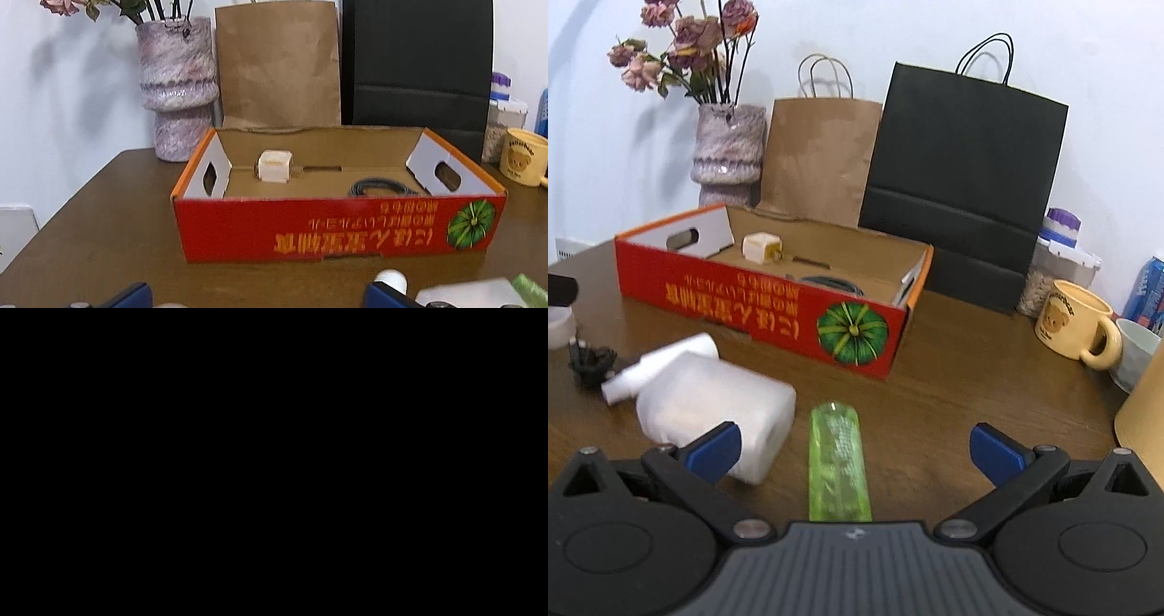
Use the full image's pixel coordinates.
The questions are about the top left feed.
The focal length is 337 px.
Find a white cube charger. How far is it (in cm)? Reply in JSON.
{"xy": [274, 167], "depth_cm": 45.8}
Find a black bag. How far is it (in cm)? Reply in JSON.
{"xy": [417, 55], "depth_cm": 44.9}
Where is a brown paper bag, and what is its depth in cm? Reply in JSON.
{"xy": [278, 64], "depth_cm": 51.6}
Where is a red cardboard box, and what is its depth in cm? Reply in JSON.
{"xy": [334, 228], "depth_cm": 29.1}
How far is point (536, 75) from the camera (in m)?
0.53
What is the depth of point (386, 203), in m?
0.28
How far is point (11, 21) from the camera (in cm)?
52.9
